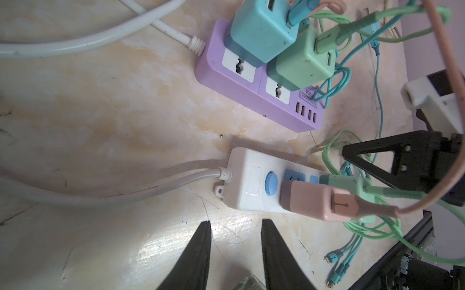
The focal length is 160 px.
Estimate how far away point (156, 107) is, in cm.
13.7
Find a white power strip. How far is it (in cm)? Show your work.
Location: (244, 194)
Edge pixels: (262, 211), (278, 158)
Size in the image = sqrt((278 - 262)^2 + (211 - 158)^2) = 55 px
Real size ≈ 5.0 cm
Distance from the camera = focal length * real size / size in the image = 160 * 5.0 / 55 = 14.5 cm
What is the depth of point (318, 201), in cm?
12.8
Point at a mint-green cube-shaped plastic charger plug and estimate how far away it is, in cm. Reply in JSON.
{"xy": [299, 68], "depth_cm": 14.0}
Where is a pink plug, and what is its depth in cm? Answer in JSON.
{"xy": [306, 197], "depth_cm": 13.5}
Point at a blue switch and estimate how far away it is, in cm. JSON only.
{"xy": [272, 178], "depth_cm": 15.4}
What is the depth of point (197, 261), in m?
0.065
